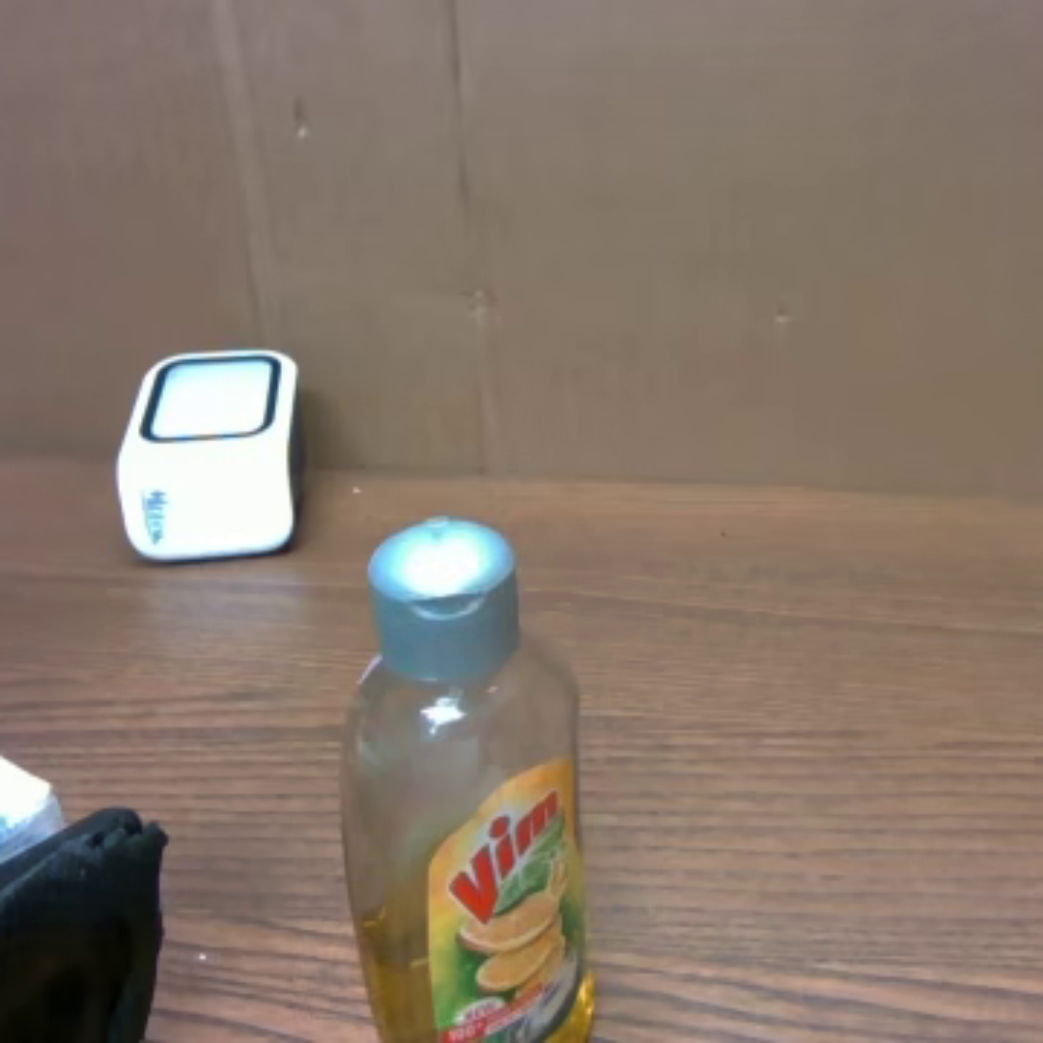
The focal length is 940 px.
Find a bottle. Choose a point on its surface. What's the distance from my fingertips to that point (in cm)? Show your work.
Where the fingertips would meet: pixel (652, 861), depth ~ 9.5 cm
Bottle: pixel (462, 792), depth ~ 20.6 cm
Forward = object depth - fingertip depth = 20.6 - 9.5 = 11.1 cm
Right of the fingertips ~ -4.2 cm
Down from the fingertips ~ 2.6 cm
Distance = sqrt(forward**2 + right**2 + down**2) = sqrt(11.1**2 + (-4.2)**2 + 2.6**2) = 12.1 cm
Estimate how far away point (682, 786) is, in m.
0.367
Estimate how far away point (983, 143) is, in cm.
52.2
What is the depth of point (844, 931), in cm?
30.5
